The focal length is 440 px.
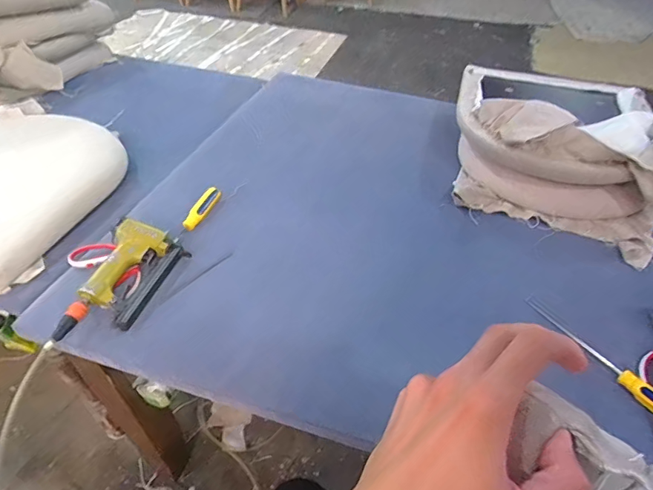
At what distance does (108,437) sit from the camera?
1.359m

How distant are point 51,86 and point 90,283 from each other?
0.900 metres

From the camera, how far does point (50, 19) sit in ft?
4.227

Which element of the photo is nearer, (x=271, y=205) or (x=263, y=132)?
(x=271, y=205)

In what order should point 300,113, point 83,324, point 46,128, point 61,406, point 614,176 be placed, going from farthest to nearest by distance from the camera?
1. point 61,406
2. point 300,113
3. point 46,128
4. point 614,176
5. point 83,324

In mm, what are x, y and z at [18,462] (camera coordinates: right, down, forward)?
(-904, 639, 1347)

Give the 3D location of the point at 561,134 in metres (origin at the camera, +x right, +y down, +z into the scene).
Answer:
(0.423, -0.200, 0.765)

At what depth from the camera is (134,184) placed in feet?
3.264

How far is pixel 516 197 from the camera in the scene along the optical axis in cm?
90.3

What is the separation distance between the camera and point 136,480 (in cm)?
127.8

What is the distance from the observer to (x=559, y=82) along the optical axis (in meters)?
1.053

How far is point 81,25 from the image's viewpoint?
1.396m

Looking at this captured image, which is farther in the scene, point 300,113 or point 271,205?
point 300,113

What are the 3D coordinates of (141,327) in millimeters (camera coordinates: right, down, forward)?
(-302, 134, 738)

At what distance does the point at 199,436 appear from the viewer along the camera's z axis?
1.332 meters

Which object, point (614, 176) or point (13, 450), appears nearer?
point (614, 176)

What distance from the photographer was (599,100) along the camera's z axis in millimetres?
995

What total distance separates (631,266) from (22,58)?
1583mm

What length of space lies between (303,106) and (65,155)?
599 millimetres

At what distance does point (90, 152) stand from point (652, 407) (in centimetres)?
111.8

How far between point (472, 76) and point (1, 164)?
1110mm

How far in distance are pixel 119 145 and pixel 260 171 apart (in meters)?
0.350

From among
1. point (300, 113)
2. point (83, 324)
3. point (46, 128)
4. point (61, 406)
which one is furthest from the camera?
point (61, 406)
